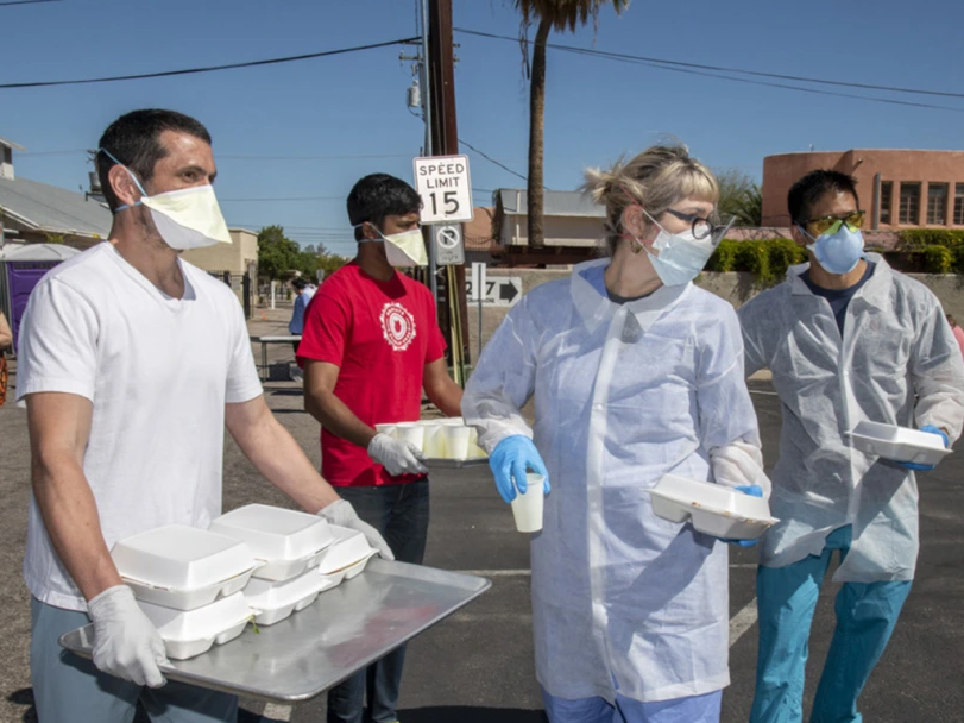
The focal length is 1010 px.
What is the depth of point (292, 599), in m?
2.271
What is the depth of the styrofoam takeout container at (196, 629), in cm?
207.0
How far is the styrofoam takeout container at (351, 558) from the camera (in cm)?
249.8
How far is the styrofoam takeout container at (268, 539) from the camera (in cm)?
234.4
